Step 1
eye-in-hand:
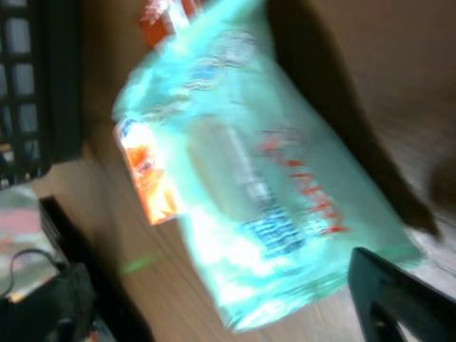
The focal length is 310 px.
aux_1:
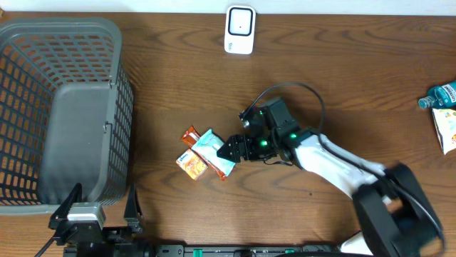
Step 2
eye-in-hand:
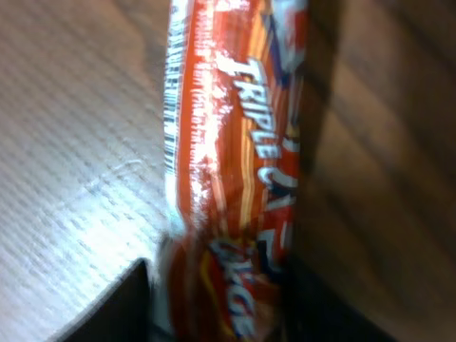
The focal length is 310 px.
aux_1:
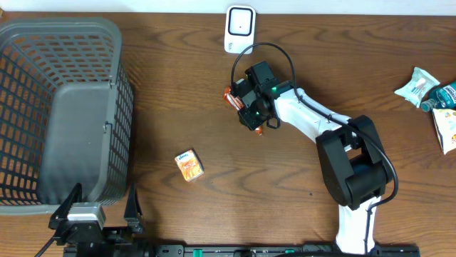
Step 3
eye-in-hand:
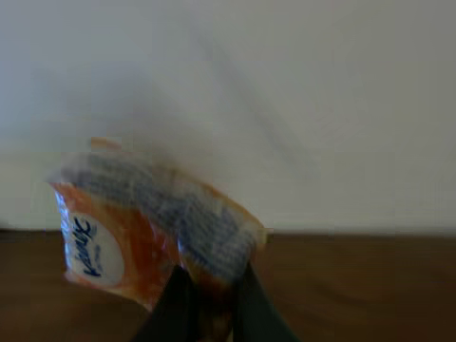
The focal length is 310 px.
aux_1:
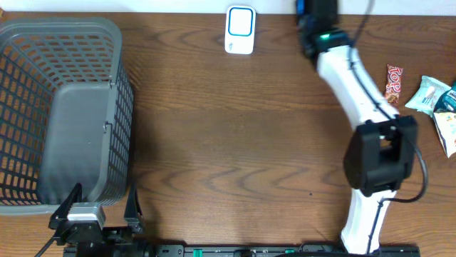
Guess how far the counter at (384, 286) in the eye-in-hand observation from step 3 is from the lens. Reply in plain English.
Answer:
The estimated depth of the counter at (384, 286) in the eye-in-hand observation from step 3 from the camera is 41.8 cm.
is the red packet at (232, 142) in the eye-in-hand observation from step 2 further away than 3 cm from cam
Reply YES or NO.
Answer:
YES
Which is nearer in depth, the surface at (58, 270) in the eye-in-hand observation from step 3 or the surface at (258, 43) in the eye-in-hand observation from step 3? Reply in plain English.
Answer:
The surface at (58, 270) in the eye-in-hand observation from step 3 and the surface at (258, 43) in the eye-in-hand observation from step 3 differ in depth, and the closer of them is the surface at (258, 43) in the eye-in-hand observation from step 3.
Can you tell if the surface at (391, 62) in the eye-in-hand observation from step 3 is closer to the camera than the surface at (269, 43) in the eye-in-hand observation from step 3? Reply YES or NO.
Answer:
NO
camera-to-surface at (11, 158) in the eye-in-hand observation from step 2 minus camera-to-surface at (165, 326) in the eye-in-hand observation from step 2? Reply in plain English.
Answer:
Depth-wise, the surface at (11, 158) in the eye-in-hand observation from step 2 exceeds the surface at (165, 326) in the eye-in-hand observation from step 2 by 2.4 cm.
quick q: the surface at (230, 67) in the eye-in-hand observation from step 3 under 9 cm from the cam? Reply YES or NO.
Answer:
NO
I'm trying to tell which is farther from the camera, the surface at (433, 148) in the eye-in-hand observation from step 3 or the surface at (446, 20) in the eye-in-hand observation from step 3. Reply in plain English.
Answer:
Between the surface at (433, 148) in the eye-in-hand observation from step 3 and the surface at (446, 20) in the eye-in-hand observation from step 3, the more distant from the lens is the surface at (433, 148) in the eye-in-hand observation from step 3.
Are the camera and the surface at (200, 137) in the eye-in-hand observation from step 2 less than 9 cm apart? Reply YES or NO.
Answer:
YES
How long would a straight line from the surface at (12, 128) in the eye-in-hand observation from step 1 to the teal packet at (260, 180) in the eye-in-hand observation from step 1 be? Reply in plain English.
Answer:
The straight-line distance between the surface at (12, 128) in the eye-in-hand observation from step 1 and the teal packet at (260, 180) in the eye-in-hand observation from step 1 is 26.4 cm.
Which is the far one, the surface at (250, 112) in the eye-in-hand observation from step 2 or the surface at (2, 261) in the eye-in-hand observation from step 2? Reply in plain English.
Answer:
Comparing the surface at (250, 112) in the eye-in-hand observation from step 2 with the surface at (2, 261) in the eye-in-hand observation from step 2, the object at greater depth is the surface at (2, 261) in the eye-in-hand observation from step 2.
